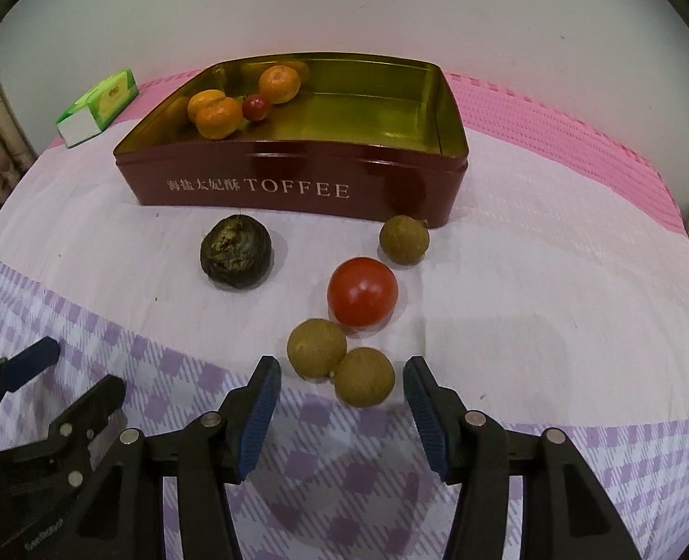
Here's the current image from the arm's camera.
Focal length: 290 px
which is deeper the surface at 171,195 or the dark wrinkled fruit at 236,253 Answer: The surface at 171,195
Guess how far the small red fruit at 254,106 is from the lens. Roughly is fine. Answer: 213 millimeters
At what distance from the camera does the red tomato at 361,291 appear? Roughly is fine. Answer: 117 millimeters
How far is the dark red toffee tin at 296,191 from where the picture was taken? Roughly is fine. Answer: 156 millimeters
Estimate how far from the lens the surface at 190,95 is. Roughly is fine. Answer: 212 millimeters
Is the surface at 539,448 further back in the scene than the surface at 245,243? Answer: No
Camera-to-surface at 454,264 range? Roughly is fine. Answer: 153 millimeters
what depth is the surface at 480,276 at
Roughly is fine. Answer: 149 millimeters
